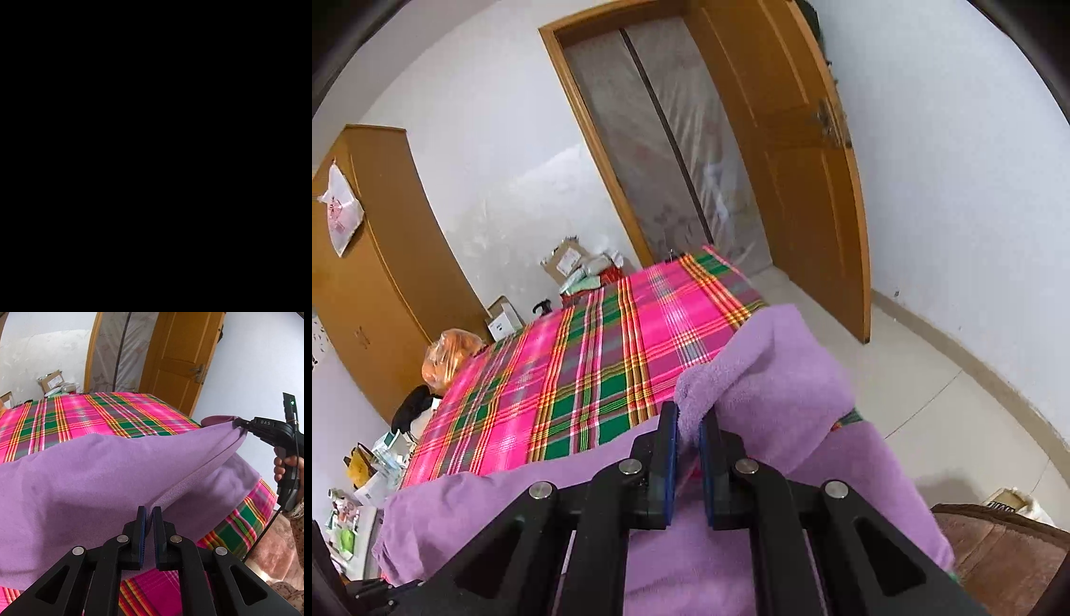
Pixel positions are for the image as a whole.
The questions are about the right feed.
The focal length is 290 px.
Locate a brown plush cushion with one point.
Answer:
(1009, 555)

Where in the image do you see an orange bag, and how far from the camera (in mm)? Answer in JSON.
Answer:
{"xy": [450, 355], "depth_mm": 752}

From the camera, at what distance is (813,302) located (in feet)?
4.906

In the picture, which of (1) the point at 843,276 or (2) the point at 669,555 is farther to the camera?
(1) the point at 843,276

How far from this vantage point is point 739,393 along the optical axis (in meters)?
0.131

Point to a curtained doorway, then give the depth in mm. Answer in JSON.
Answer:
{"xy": [673, 157], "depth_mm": 1509}

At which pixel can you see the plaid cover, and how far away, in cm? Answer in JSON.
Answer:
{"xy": [606, 360], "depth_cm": 39.1}

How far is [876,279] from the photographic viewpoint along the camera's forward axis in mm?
1202

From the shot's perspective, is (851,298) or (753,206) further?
(753,206)

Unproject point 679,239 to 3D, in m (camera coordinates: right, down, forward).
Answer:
(-0.051, -0.584, 1.763)

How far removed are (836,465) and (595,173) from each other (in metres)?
1.492

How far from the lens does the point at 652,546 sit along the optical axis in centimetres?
15.8

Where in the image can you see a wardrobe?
(373, 266)

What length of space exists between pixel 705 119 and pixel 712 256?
4.705 feet

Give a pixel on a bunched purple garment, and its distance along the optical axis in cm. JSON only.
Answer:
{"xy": [767, 369], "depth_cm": 14.0}

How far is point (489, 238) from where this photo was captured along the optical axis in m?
1.230

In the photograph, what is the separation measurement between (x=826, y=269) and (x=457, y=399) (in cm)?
144.0

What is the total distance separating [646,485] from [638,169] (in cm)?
175.5

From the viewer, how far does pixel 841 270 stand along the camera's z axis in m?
1.080

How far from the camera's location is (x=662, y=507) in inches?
2.62

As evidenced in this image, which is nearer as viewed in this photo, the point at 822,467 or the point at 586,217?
the point at 822,467

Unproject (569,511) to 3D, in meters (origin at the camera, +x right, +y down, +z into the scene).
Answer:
(-0.032, 0.049, 0.064)

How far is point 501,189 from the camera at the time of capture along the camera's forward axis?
112.8cm
